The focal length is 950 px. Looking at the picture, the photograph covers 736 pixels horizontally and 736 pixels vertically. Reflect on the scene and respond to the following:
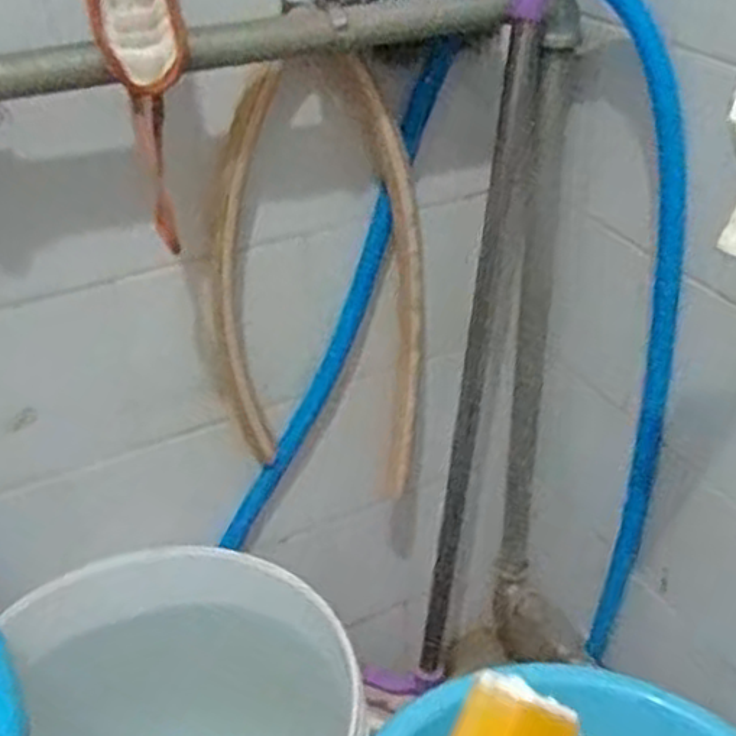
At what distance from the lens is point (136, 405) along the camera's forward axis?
2.455 ft

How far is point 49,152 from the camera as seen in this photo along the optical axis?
63.6 centimetres

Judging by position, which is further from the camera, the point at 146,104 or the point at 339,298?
the point at 339,298

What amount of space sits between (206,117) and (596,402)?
1.423ft

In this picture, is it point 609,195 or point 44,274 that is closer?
point 44,274

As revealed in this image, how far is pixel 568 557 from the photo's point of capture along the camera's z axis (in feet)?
3.106

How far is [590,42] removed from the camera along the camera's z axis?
0.693 meters

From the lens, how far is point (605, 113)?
749 mm

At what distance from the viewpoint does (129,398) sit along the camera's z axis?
0.741 metres

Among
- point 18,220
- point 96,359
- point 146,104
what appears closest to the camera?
point 146,104

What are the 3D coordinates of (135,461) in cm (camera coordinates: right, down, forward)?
(-18.6, 7.5, 76.8)

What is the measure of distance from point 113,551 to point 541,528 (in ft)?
1.362

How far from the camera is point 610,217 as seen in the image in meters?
0.790

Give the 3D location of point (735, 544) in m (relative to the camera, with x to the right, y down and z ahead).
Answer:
(0.280, 0.135, 0.720)

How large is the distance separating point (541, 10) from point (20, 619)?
0.589 m

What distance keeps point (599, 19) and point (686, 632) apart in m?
0.499

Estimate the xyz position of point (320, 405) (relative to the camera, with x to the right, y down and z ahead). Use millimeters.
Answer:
(-40, 32, 809)

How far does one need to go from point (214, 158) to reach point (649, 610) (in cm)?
53.0

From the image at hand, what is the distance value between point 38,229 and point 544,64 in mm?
378

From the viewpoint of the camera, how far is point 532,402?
34.95 inches

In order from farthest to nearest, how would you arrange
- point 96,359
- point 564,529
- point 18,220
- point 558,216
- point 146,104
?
point 564,529, point 558,216, point 96,359, point 18,220, point 146,104

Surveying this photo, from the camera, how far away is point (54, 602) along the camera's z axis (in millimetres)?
756
